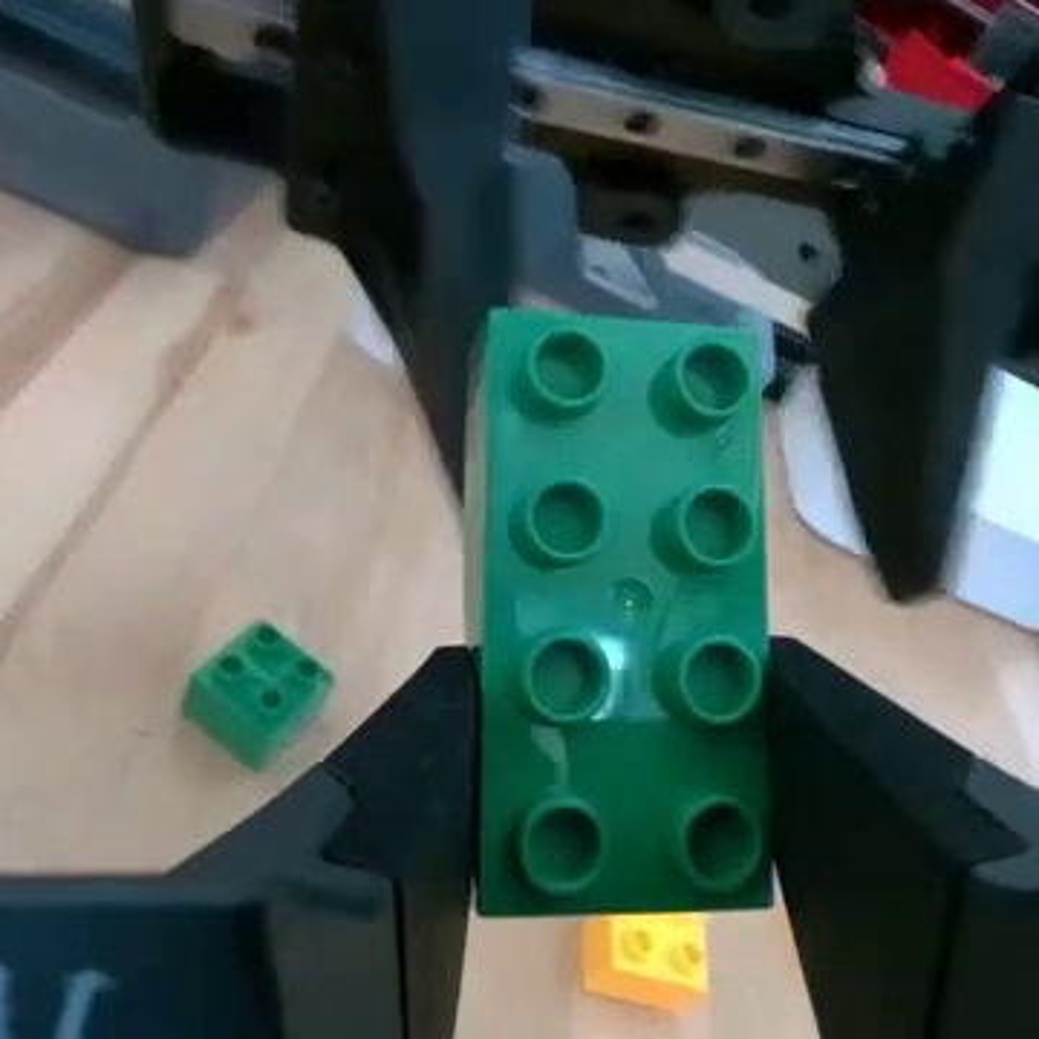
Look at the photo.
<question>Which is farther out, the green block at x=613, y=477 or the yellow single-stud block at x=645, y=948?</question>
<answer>The yellow single-stud block.</answer>
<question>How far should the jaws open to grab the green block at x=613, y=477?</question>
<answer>roughly 0.032 m</answer>
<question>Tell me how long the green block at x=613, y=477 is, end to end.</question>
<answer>It's about 0.062 m long.</answer>
